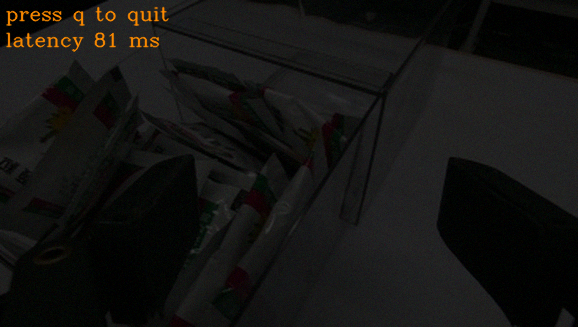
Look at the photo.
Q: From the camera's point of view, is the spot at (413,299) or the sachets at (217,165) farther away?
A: The spot at (413,299)
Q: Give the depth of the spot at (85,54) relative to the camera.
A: About 40.4 centimeters
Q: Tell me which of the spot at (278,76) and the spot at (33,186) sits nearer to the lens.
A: The spot at (33,186)
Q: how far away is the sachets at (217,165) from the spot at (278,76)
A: About 6.5 centimeters
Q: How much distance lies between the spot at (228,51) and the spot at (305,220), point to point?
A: About 11.2 centimeters
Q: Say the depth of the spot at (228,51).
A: About 18.9 centimeters
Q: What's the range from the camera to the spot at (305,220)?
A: About 12.6 centimeters
